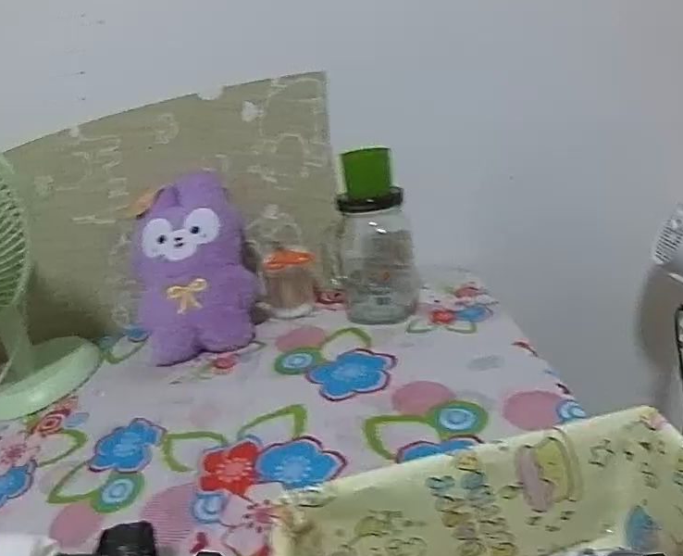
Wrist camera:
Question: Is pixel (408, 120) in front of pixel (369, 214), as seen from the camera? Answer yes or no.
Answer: no

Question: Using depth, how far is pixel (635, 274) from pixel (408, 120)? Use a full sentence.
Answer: The estimated distance from pixel (408, 120) to pixel (635, 274) is 413 mm.

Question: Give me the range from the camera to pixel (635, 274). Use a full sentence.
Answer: The range from the camera to pixel (635, 274) is 787 mm.

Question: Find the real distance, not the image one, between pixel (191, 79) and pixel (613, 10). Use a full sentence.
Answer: The real-world distance between pixel (191, 79) and pixel (613, 10) is approximately 548 mm.

